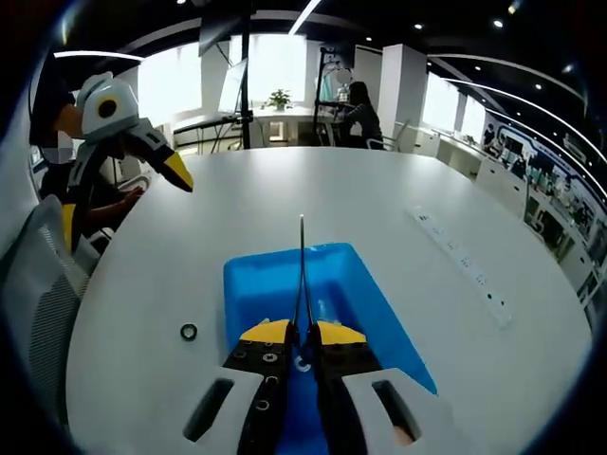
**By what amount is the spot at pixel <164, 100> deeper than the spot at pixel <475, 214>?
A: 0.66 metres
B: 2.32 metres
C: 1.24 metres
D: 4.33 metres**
B

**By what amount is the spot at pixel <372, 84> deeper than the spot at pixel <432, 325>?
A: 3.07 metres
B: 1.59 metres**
A

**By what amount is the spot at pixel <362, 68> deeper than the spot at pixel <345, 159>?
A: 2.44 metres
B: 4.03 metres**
A

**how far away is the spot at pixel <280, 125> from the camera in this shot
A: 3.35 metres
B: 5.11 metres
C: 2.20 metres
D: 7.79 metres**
A

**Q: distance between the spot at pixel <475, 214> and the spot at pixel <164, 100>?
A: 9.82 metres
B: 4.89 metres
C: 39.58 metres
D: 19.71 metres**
B

